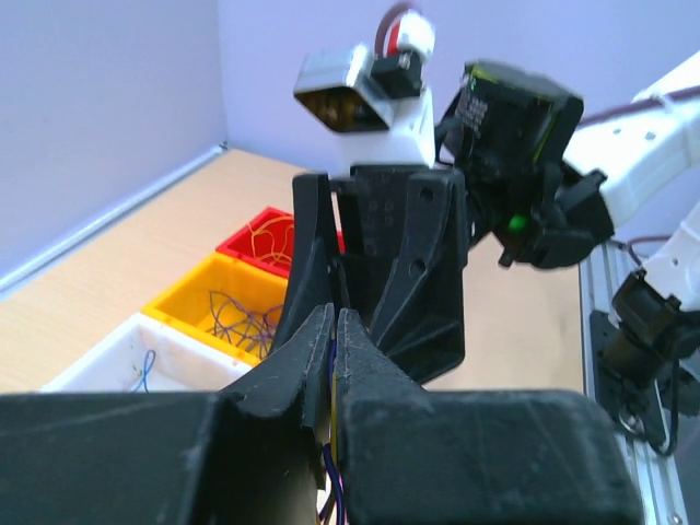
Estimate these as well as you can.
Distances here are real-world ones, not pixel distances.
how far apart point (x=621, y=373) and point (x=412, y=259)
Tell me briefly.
Around 18 inches.
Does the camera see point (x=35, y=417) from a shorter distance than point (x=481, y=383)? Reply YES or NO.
YES.
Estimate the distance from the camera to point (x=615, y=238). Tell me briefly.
It's roughly 30 inches from the lens.
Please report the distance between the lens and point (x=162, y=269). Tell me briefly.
Around 24 inches.
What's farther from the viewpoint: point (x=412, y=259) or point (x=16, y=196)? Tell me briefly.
Point (x=16, y=196), I'd say.
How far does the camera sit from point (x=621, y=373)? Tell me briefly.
About 21 inches from the camera.
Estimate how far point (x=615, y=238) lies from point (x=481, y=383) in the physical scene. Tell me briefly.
The distance is about 18 inches.
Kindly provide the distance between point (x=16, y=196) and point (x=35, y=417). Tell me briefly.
That's roughly 26 inches.
